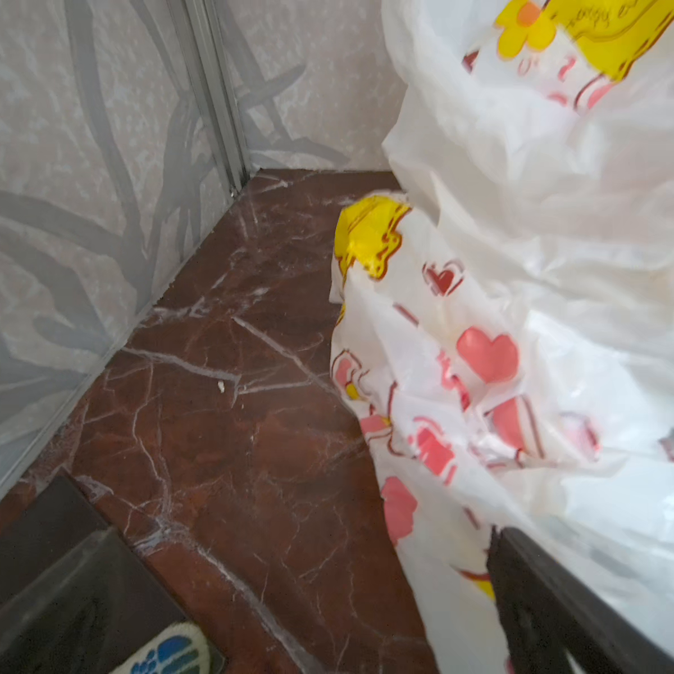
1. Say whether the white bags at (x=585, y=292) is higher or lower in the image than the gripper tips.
higher
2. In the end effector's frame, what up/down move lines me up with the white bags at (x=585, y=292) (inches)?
1.7 in up
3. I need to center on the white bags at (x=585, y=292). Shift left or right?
right
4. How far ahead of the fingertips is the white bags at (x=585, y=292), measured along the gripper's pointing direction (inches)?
2.2 in
